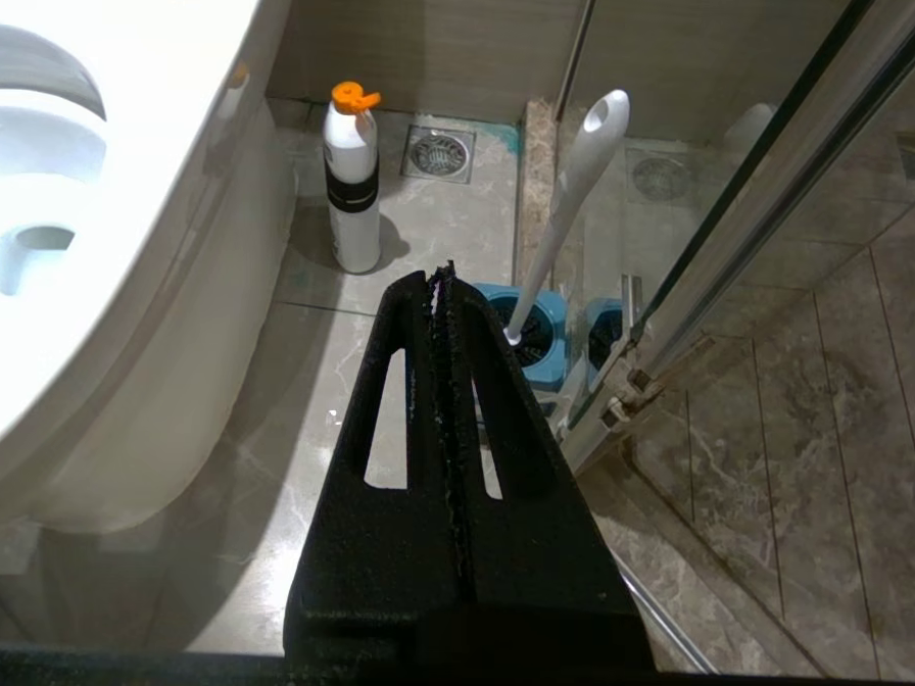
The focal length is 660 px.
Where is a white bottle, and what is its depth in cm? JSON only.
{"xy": [347, 126], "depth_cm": 67.1}
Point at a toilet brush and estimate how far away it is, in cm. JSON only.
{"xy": [533, 309], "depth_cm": 63.4}
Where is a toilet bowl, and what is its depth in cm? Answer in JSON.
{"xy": [2, 182], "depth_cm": 60.2}
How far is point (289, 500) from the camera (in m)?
0.722
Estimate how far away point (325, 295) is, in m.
0.867
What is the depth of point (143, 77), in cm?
46.5
